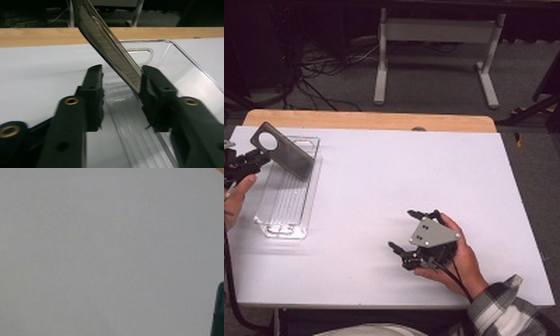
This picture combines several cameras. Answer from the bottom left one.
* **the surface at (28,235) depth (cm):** 21.7
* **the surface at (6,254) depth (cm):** 19.7
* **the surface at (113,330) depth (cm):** 18.9
